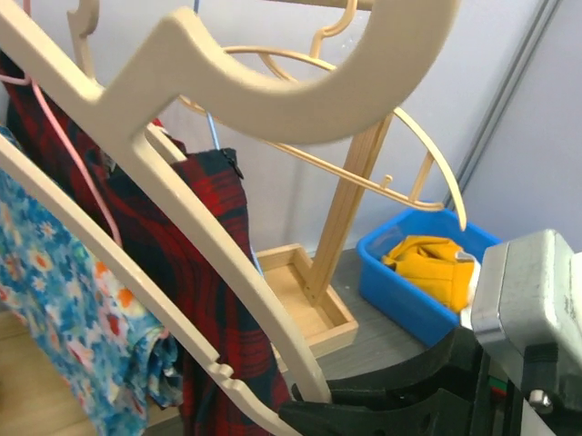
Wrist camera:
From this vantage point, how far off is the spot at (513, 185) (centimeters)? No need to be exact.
91 cm from the camera.

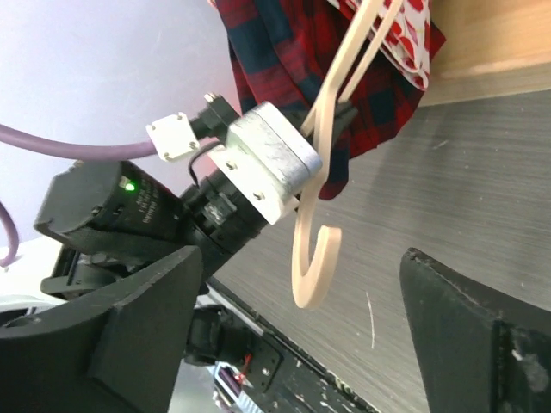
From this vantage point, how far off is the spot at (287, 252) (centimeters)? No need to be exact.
69 cm from the camera.

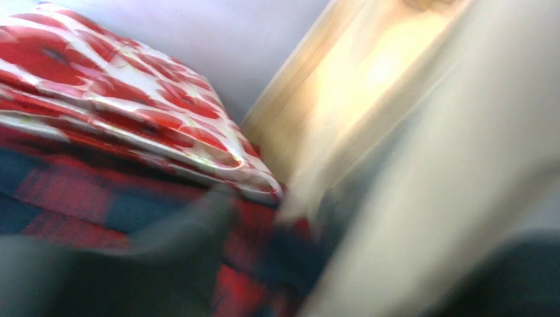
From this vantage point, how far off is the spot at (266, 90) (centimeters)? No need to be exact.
56 cm from the camera.

